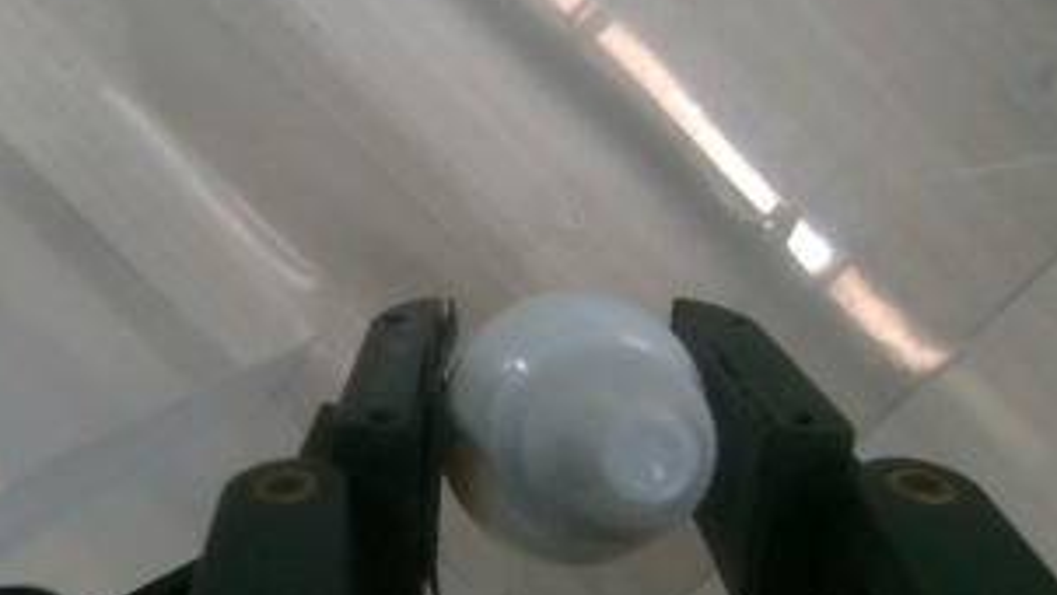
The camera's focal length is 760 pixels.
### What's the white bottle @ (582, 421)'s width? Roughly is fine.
~3 centimeters

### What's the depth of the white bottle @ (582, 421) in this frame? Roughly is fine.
~7 centimeters

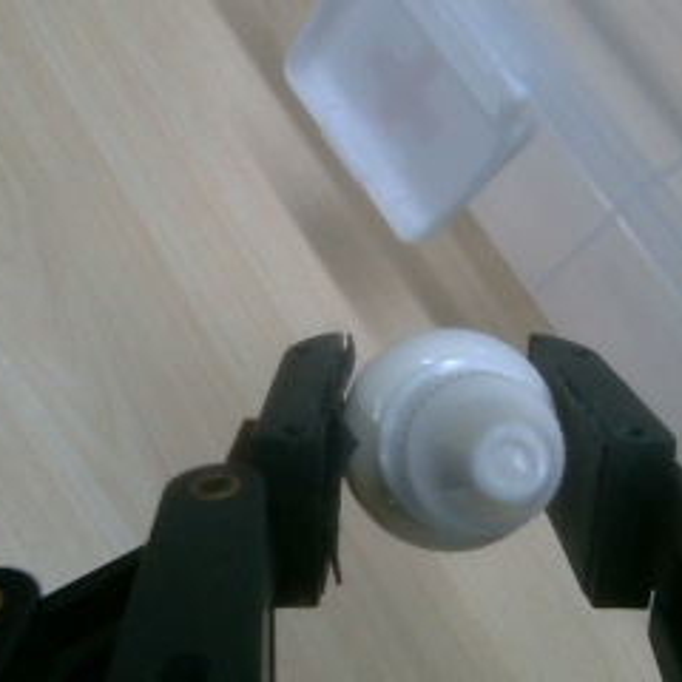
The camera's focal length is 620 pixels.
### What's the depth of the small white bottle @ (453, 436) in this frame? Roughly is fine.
~7 centimeters

